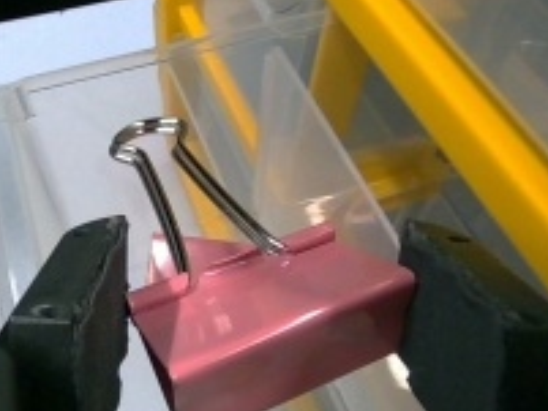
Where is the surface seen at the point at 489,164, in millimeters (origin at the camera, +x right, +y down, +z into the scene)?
(40, -8, 118)

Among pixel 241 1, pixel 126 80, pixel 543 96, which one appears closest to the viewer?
pixel 543 96

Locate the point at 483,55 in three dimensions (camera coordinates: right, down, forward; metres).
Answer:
(0.040, -0.029, 0.121)

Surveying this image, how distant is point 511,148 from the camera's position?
0.383 ft

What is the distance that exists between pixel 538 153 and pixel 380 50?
43 millimetres

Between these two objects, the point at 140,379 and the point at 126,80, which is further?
the point at 140,379

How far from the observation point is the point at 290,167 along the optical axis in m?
0.168

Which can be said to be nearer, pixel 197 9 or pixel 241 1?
pixel 241 1

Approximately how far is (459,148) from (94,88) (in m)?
0.085

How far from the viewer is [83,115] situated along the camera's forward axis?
0.484 feet

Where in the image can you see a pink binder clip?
(268,327)

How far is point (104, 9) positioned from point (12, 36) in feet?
0.250

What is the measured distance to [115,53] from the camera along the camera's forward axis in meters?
0.436

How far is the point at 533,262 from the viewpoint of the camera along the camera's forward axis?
0.112m

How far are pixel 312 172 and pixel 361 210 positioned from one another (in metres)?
0.025

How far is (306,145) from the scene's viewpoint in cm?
15.3

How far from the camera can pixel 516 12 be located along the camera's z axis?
0.112 m

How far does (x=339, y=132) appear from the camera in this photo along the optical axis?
0.203 meters
